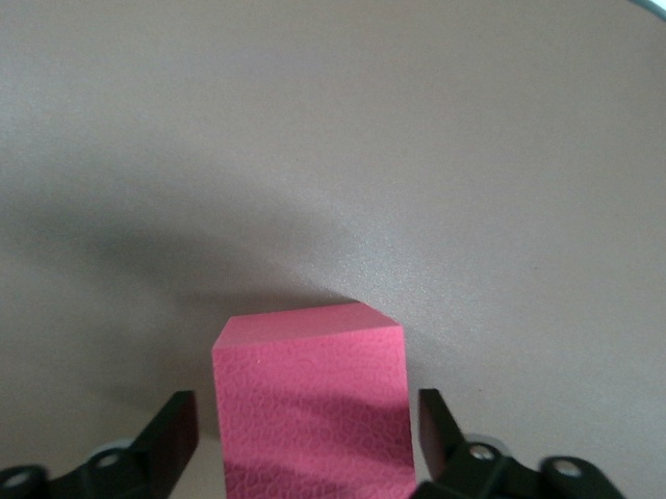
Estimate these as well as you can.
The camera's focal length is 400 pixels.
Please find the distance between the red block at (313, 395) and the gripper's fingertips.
1.8 in.
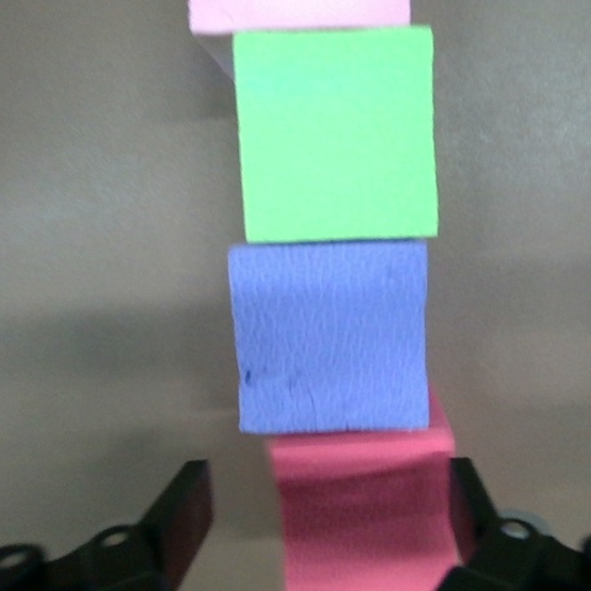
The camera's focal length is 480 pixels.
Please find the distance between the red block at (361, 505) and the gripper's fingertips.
0.7 in.
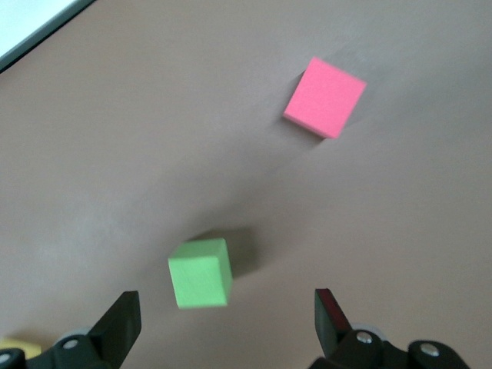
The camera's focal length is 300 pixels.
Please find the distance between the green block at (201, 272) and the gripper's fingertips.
7.3 in.
